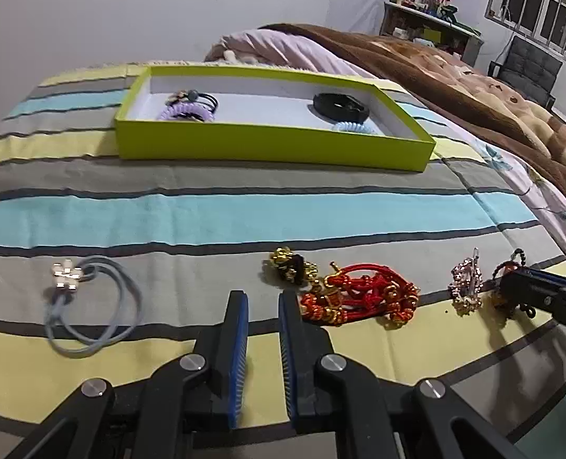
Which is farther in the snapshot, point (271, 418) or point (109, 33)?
point (109, 33)

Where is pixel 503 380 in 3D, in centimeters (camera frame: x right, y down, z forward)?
(13.3, 9.2, 14.4)

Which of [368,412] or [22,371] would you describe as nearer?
[368,412]

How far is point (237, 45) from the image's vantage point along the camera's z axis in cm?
67.8

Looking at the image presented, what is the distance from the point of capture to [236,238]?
0.192 meters

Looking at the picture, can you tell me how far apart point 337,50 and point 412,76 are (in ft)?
0.633

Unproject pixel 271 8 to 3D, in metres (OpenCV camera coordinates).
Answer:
(-0.044, -1.137, 1.373)

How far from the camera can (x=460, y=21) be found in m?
1.913

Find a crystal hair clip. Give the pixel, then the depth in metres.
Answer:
[469, 286], 0.193 metres

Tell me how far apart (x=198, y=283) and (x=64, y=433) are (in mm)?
117

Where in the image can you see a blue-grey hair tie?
[92, 306]

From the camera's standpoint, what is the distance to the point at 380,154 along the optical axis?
0.885 feet

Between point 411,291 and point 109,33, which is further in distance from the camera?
point 109,33

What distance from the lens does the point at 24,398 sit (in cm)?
9.5

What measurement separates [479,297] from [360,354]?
106 mm

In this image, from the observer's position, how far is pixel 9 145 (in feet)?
0.709

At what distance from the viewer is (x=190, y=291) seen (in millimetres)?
160

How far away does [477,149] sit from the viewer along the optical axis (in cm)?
49.2

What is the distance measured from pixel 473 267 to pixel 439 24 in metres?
2.563

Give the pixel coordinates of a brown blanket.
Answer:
(506, 102)

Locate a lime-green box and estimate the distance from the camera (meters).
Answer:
(270, 152), 0.249 meters

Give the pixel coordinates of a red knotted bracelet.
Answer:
[362,293]
